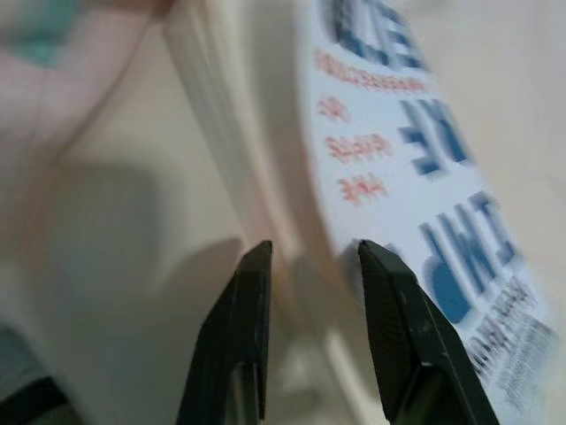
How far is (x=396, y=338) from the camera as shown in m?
0.077

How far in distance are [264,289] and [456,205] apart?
4.63 inches

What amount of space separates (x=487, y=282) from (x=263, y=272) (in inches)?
4.58

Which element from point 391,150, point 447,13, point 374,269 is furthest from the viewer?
point 447,13

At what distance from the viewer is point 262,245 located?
0.097 metres

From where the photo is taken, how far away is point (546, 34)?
11.33 inches

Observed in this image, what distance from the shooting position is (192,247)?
12.0 cm

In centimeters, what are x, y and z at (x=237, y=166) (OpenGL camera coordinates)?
(-1.6, 1.4, -12.2)

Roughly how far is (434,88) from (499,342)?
12.9 centimetres

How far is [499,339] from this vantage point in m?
0.138

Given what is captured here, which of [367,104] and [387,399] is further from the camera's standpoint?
[367,104]

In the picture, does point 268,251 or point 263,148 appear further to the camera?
point 263,148

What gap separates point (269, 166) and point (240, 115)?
0.74 inches

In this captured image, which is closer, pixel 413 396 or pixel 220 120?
pixel 413 396

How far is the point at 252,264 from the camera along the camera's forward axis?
9.0 centimetres

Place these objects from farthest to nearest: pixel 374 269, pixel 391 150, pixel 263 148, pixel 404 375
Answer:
pixel 391 150 → pixel 263 148 → pixel 374 269 → pixel 404 375

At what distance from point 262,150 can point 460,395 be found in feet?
0.276

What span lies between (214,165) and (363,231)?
56mm

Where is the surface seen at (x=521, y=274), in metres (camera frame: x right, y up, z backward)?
(0.111, -0.032, -0.169)

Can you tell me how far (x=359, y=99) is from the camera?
14.1 centimetres

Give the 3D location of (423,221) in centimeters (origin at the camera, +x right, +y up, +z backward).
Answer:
(5.3, -0.5, -13.8)

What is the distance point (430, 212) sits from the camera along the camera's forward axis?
14.7 centimetres

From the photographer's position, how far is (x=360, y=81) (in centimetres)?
14.8
